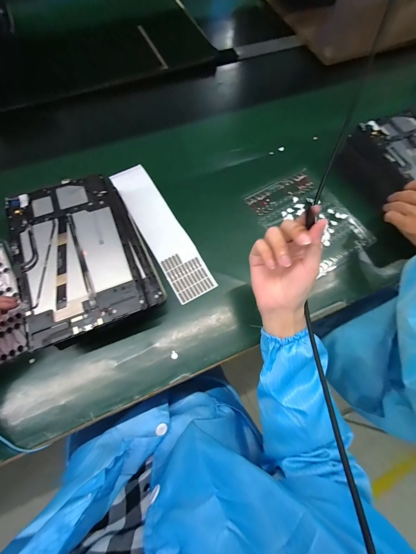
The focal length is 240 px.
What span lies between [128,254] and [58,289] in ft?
0.337

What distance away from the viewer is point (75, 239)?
34.2cm

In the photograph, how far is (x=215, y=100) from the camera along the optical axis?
727 millimetres

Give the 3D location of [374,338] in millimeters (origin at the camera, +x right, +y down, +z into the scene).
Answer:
(379, 140, 546)

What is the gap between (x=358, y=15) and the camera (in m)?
0.748

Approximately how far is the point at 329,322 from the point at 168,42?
93.5 cm

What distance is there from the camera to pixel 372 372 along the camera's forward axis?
0.540 m

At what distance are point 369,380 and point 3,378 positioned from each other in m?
0.695

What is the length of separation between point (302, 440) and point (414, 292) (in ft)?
0.860

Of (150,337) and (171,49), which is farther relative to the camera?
(171,49)

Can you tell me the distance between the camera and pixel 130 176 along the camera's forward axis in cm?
49.0

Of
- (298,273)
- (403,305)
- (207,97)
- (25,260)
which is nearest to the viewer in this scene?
(298,273)

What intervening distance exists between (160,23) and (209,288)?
0.818 m

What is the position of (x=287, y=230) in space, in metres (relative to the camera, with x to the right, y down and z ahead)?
(0.089, -0.052, 0.269)

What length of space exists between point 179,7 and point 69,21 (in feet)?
1.024

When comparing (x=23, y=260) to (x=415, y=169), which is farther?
(x=415, y=169)

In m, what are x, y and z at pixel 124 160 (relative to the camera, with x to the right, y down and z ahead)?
(-0.177, -0.247, 0.510)

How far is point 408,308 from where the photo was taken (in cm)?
35.5

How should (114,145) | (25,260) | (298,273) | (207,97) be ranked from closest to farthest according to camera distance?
(298,273)
(25,260)
(114,145)
(207,97)

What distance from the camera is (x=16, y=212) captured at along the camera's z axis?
35.5 cm

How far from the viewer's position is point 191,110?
2.418ft

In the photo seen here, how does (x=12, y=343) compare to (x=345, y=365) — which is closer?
(x=12, y=343)

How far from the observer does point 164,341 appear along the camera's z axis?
1.333ft
